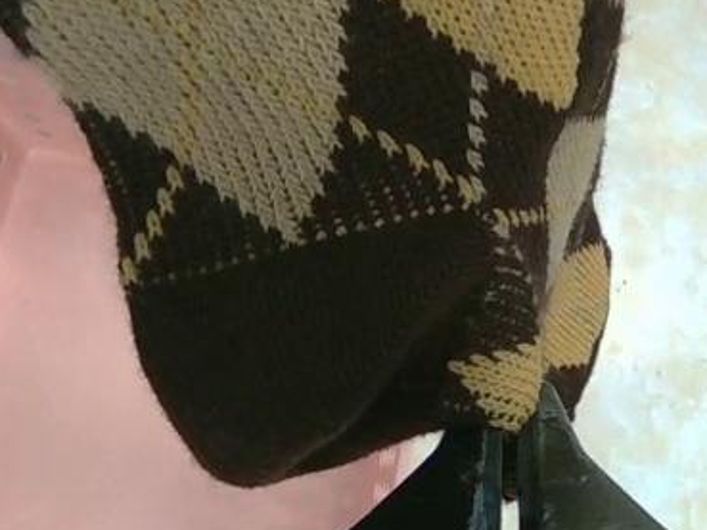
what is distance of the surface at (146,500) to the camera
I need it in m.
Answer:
roughly 0.390 m
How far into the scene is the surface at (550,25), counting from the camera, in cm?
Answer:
roughly 8.9 cm
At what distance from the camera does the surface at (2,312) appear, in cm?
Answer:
roughly 41.1 cm
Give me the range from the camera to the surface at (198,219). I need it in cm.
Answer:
roughly 9.9 cm
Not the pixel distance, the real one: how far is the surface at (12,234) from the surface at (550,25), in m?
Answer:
roughly 0.377 m
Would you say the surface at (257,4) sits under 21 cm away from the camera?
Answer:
yes
